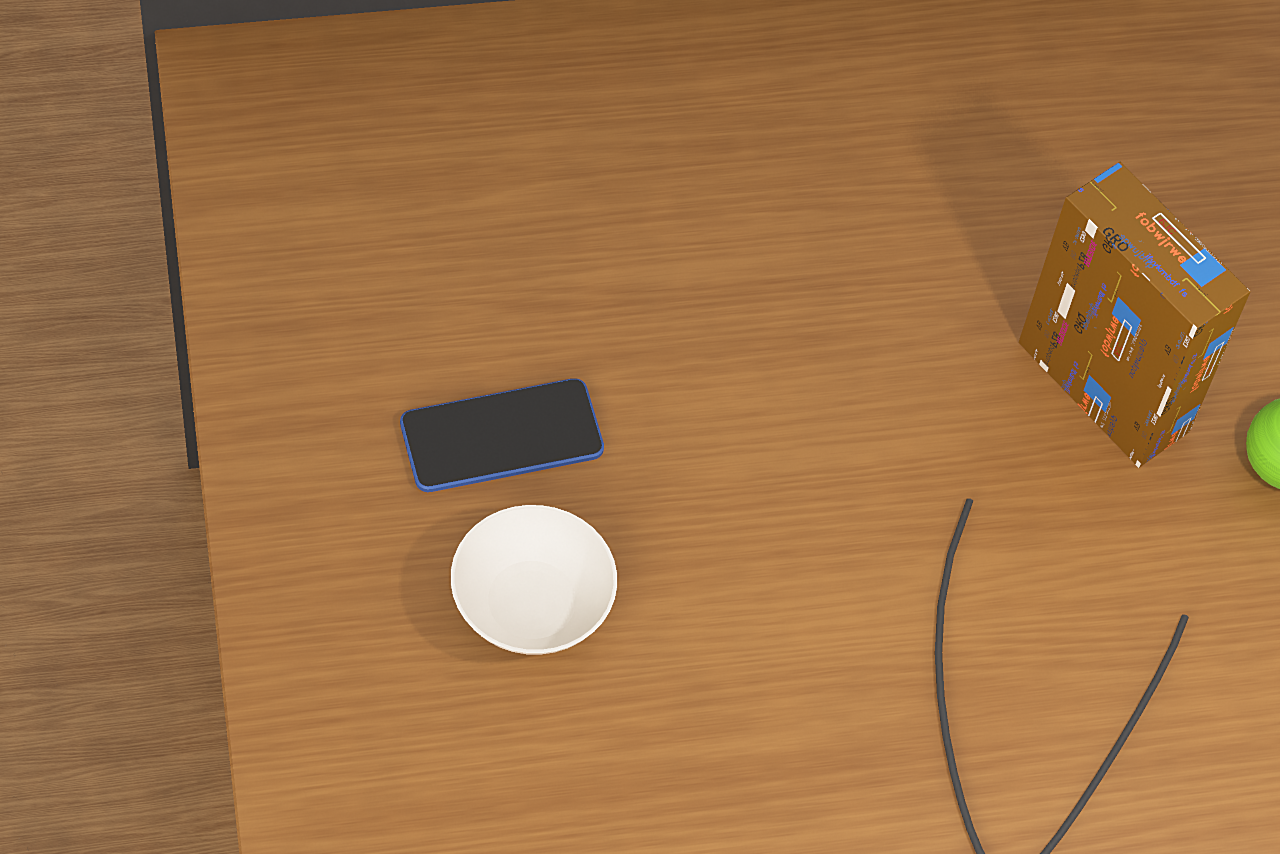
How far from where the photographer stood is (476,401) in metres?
2.67

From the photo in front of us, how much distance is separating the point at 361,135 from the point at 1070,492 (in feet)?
2.25

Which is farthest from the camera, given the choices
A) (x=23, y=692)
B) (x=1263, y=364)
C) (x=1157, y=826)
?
(x=23, y=692)

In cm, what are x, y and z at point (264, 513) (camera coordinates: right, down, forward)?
(-30.3, 7.0, 261.1)

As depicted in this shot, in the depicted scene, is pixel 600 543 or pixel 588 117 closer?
pixel 600 543

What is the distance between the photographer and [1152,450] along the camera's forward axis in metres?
2.68

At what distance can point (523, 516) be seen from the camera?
258.7 cm

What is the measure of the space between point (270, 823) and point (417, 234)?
0.55 m

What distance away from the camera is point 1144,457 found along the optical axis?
8.779ft

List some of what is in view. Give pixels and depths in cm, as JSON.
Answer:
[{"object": "bowl", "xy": [533, 579], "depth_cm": 259.4}]

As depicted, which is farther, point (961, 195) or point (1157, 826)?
point (961, 195)

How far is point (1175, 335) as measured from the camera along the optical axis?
253.0cm

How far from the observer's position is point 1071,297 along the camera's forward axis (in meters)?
2.63

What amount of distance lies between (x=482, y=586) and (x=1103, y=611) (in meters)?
0.50

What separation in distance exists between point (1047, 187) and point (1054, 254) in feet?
0.73

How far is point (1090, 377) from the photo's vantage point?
8.773ft

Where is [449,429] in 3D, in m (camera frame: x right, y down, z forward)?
(-0.156, 0.002, 2.653)

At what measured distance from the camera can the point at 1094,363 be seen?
2.66 meters
